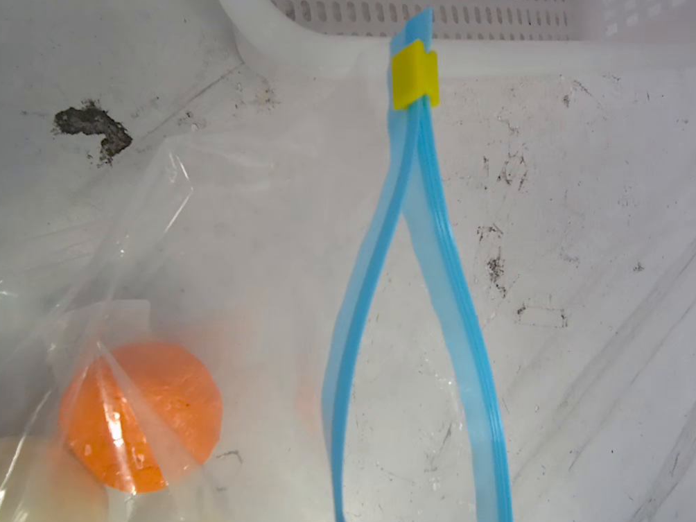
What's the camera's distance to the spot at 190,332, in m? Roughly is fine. 0.24m
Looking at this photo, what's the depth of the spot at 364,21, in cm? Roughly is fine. 28cm
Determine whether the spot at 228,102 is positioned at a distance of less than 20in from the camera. Yes
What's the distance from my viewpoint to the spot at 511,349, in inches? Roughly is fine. 13in
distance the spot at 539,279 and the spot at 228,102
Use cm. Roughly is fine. 24cm
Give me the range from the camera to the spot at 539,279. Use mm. 346mm
